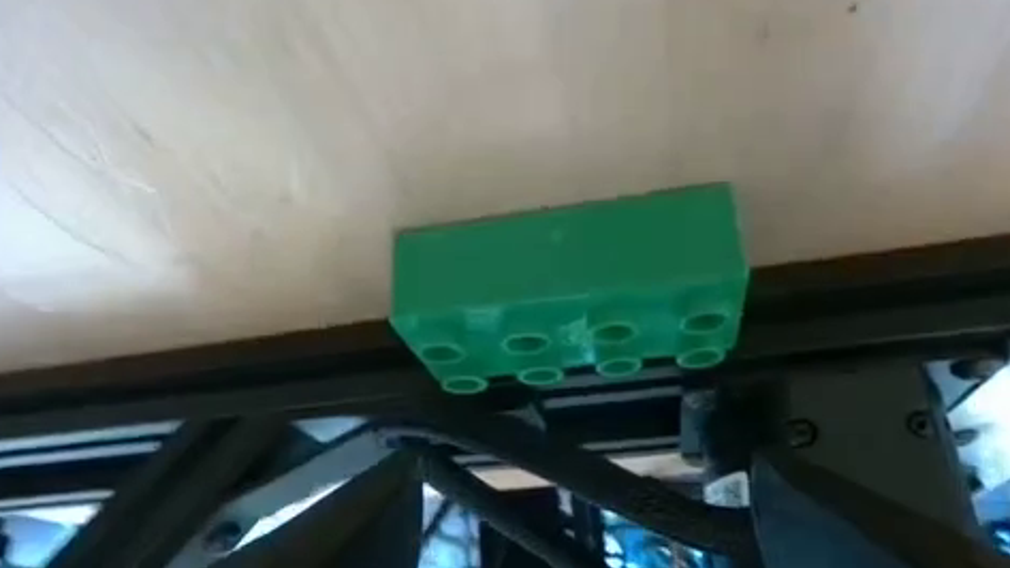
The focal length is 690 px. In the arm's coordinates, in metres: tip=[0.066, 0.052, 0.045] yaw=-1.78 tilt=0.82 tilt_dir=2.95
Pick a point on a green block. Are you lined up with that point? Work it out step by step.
Green block: pixel (592, 282)
Where the gripper would land if lowered straight down: (574, 306)
Offset right in the picture ≈ 0.003 m
Offset up in the picture ≈ 0.004 m
Picture right, in the arm's axes = (cos(yaw), sin(yaw)) = (cos(-1.78), sin(-1.78)) = (-0.208, -0.978)
Picture up, in the arm's axes = (-sin(yaw), cos(yaw)) = (0.978, -0.208)
Move = offset right * picture right + offset up * picture up = 0.003 * (-0.208, -0.978) + 0.004 * (0.978, -0.208) = (0.003, -0.004) m
Goal = tip + move = (0.066, 0.052) + (0.003, -0.004) = (0.069, 0.048) m
Length of the move = sqrt(0.003^2 + (-0.004)^2) = 0.005 m
Lined up (within 0.02 m)? 0.005 < 0.02, so yes
